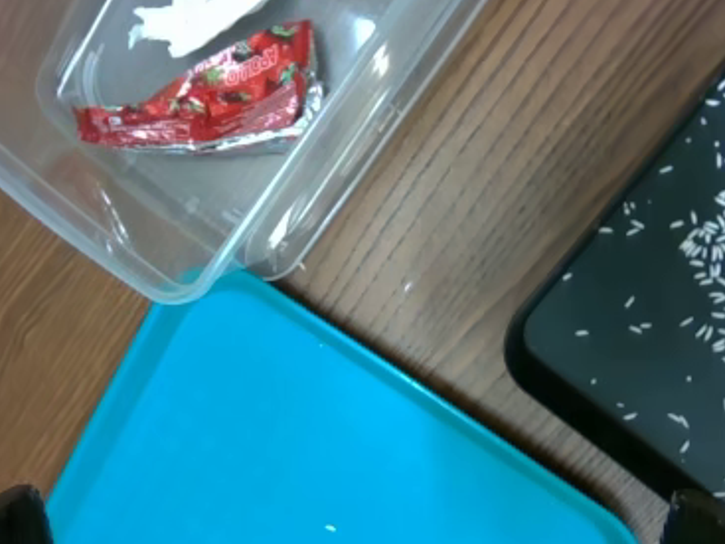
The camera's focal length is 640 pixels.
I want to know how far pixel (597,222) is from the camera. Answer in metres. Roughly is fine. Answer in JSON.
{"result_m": 0.31}
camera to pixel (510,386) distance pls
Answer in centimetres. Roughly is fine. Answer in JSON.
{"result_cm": 33}
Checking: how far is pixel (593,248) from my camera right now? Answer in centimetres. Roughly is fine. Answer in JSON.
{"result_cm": 32}
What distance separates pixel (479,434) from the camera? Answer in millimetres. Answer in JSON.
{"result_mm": 329}
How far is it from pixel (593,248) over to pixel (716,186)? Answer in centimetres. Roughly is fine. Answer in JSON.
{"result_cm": 6}
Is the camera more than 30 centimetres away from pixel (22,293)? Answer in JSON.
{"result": true}
